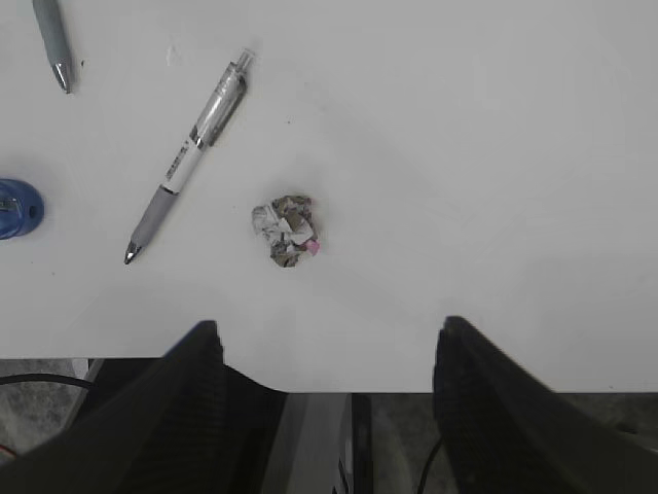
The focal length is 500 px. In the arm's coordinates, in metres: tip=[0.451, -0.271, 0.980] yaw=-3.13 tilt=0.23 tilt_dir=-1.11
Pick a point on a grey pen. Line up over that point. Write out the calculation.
Grey pen: pixel (229, 92)
Spot straight below the gripper: (351, 199)
Gap right in the image ~ -0.071 m
Gap up in the image ~ 0.063 m
Image right, in the arm's axes = (cos(yaw), sin(yaw)) = (cos(-3.13), sin(-3.13)) = (-1.000, -0.012)
Image up, in the arm's axes = (-sin(yaw), cos(yaw)) = (0.012, -1.000)
Move = gap right * image right + gap up * image up = -0.071 * (-1.000, -0.012) + 0.063 * (0.012, -1.000) = (0.072, -0.062) m
Target = tip + move = (0.451, -0.271) + (0.072, -0.062) = (0.523, -0.333) m
Distance to move = sqrt(0.072**2 + (-0.062)**2) = 0.095 m
Lined up to begin with (within 0.02 m)? 0.095 >= 0.02, so no
